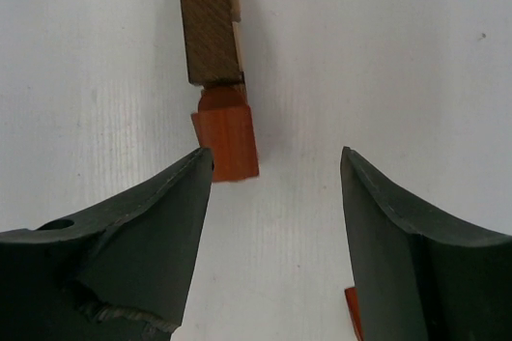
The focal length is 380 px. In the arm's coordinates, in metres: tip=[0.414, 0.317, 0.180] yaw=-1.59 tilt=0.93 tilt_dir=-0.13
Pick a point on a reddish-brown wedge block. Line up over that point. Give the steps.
Reddish-brown wedge block: pixel (221, 120)
Where the gripper would land: (262, 148)
Gap right in the picture ≈ -0.023 m
Gap up in the picture ≈ 0.016 m
Picture right, in the arm's axes = (cos(yaw), sin(yaw)) = (cos(-1.59), sin(-1.59)) = (-0.019, -1.000)
Picture up, in the arm's axes = (-sin(yaw), cos(yaw)) = (1.000, -0.019)
Move = gap right × picture right + gap up × picture up = -0.023 × (-0.019, -1.000) + 0.016 × (1.000, -0.019) = (0.016, 0.023) m
New position = tip + move = (0.414, 0.317) + (0.016, 0.023) = (0.430, 0.340) m
Length of the move = √(0.016² + 0.023²) = 0.028 m
Lined up already (within 0.02 m)? 0.028 ≥ 0.02, so no
